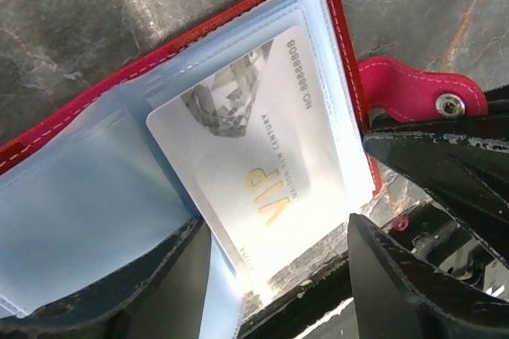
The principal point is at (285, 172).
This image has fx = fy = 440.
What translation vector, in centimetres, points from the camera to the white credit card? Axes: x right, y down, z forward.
-1.3, -1.2, 13.4
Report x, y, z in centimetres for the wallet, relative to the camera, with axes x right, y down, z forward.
-6.1, 1.0, 11.8
